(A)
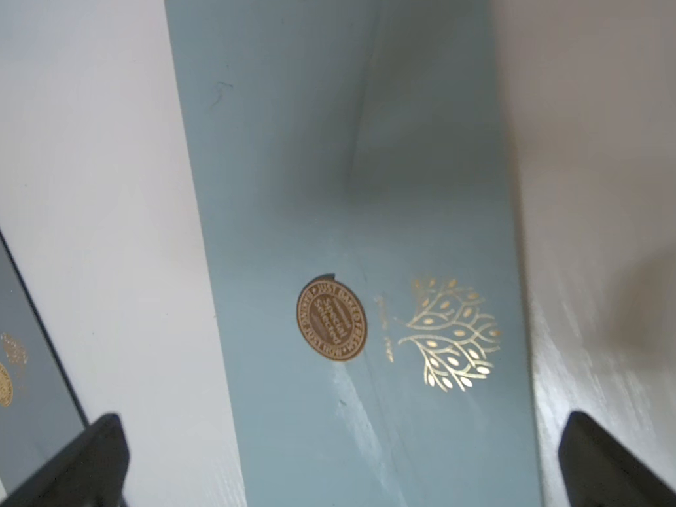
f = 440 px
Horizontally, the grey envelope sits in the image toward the left.
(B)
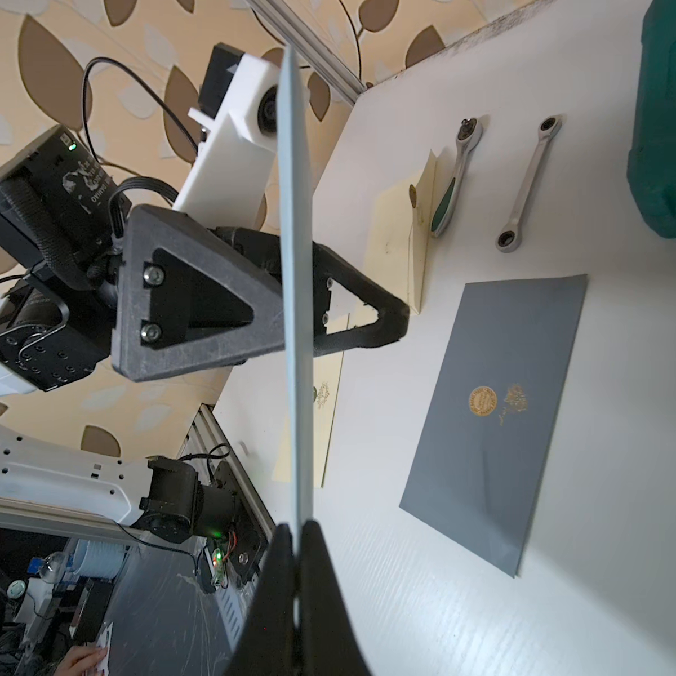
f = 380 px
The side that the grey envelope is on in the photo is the right.
